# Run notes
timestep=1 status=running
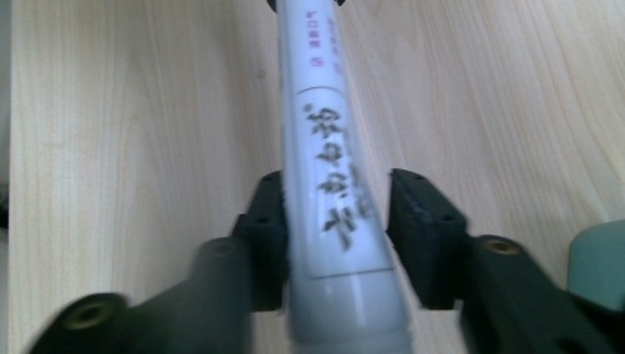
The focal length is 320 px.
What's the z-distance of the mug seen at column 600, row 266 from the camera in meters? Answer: 0.176
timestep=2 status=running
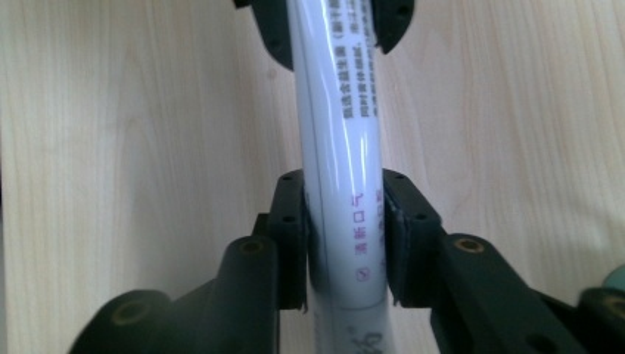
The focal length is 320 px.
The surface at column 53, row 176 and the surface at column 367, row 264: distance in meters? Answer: 0.180
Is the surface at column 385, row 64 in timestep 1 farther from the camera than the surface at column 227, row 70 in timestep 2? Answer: Yes.
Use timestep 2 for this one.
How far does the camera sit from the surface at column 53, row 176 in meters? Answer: 0.172
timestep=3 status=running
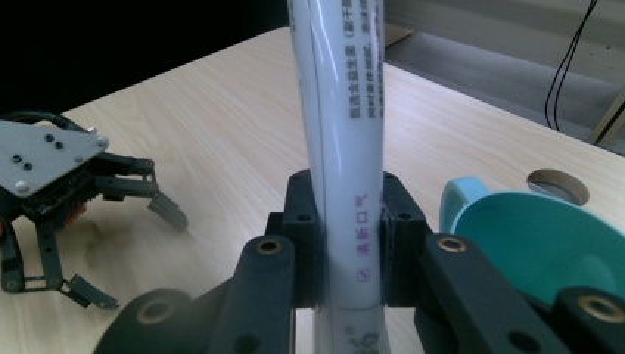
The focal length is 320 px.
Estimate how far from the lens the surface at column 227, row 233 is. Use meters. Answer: 0.302
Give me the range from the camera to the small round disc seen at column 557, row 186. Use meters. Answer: 0.320
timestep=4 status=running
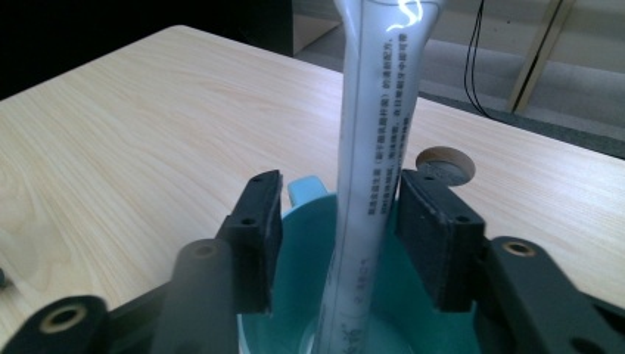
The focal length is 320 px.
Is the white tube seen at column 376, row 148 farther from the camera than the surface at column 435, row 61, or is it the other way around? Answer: surface at column 435, row 61
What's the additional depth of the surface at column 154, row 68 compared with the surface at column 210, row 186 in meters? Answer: 0.182
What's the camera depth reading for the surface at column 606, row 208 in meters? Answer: 0.236
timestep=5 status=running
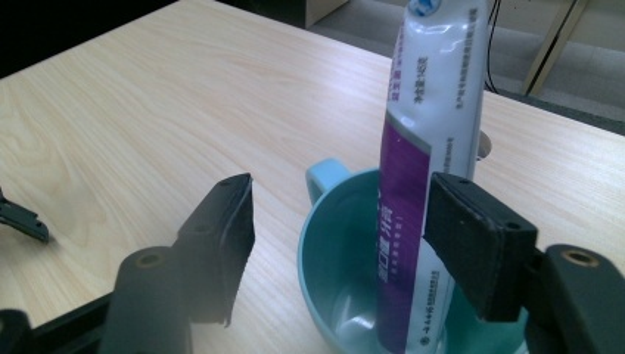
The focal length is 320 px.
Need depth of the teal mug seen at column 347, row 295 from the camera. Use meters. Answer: 0.192
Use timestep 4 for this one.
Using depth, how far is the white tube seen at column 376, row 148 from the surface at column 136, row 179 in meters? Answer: 0.298
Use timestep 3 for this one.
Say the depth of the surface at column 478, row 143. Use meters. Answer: 0.357
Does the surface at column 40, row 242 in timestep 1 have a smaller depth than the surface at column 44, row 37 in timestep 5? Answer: Yes.
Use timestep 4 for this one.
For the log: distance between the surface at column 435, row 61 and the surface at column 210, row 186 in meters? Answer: 1.331
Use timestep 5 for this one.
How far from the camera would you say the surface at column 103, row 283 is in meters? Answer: 0.233
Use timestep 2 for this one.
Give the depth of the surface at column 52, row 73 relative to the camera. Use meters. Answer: 0.179
